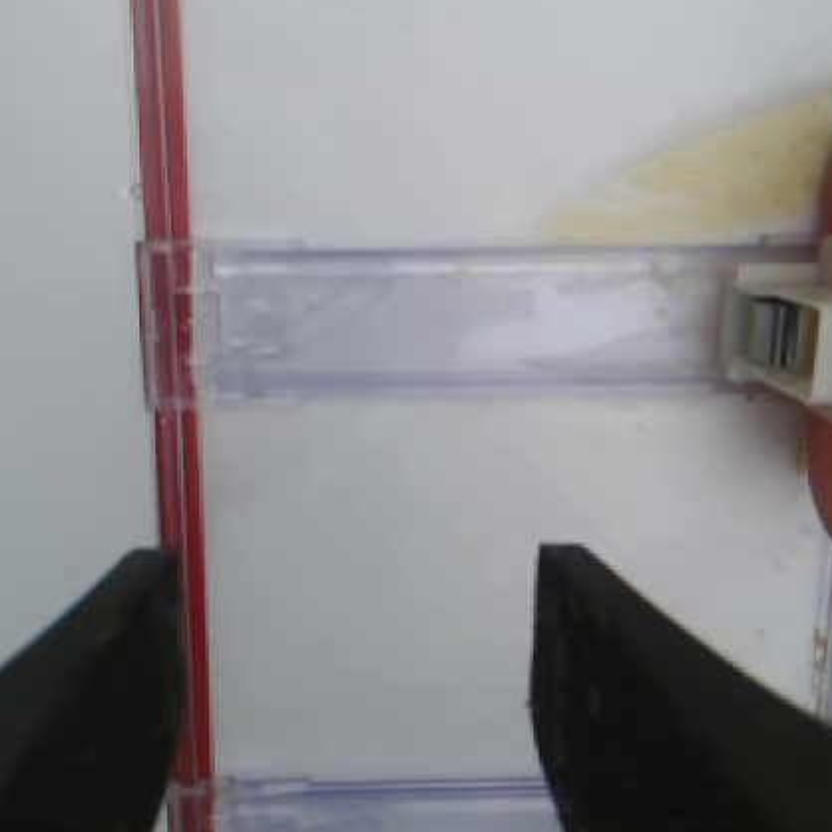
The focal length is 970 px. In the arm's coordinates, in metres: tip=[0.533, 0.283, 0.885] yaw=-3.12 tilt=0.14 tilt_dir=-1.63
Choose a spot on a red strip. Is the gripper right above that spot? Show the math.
Red strip: pixel (184, 472)
Going straight down, the gripper lands at: (347, 395)
Error right in the picture ≈ -0.040 m
Error up in the picture ≈ -0.019 m
Picture right, in the arm's axes = (cos(yaw), sin(yaw)) = (cos(-3.12), sin(-3.12)) = (-1.000, -0.022)
Picture up, in the arm's axes = (-sin(yaw), cos(yaw)) = (0.022, -1.000)
Move = error right * picture right + error up * picture up = -0.040 * (-1.000, -0.022) + (-0.019) * (0.022, -1.000) = (0.040, 0.020) m
New position = tip + move = (0.533, 0.283) + (0.040, 0.020) = (0.573, 0.303) m
Distance to move = sqrt(0.040^2 + 0.020^2) = 0.045 m
Lined up (within 0.02 m)? 0.045 >= 0.02, so no
